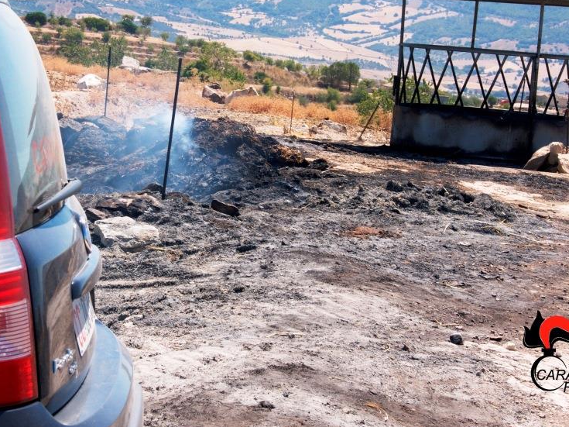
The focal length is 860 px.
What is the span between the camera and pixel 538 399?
568cm

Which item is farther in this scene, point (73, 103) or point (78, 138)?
point (73, 103)

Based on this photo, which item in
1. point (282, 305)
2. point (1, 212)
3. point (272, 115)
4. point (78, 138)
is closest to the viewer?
point (1, 212)

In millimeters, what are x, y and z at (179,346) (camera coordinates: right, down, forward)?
(-725, 923, 5929)

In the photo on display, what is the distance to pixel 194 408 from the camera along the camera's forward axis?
195 inches

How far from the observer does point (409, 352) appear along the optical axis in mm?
6220

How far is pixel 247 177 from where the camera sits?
13918 millimetres

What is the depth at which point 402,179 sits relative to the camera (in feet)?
59.6

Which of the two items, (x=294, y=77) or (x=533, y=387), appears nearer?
(x=533, y=387)

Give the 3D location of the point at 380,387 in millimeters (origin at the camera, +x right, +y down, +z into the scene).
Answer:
(609, 1108, 5510)

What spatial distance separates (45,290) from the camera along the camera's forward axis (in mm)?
2531

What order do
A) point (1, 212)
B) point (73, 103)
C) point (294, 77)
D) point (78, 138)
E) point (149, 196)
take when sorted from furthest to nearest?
point (294, 77) > point (73, 103) > point (78, 138) > point (149, 196) > point (1, 212)

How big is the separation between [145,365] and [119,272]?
243 centimetres

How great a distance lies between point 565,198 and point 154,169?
8.34 metres

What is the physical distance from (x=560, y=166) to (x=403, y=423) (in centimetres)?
1828

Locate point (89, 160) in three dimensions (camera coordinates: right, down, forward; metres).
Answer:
(-3.54, -0.95, 15.38)

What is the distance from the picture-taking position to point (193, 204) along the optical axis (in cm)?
1108

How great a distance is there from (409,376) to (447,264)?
3.61 metres

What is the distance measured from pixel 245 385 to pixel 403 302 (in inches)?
102

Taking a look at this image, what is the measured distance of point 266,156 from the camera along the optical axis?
15577mm

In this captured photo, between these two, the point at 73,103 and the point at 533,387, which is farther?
the point at 73,103

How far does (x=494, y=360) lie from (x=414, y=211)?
6.21 meters

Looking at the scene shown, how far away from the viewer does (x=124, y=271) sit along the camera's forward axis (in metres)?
7.86
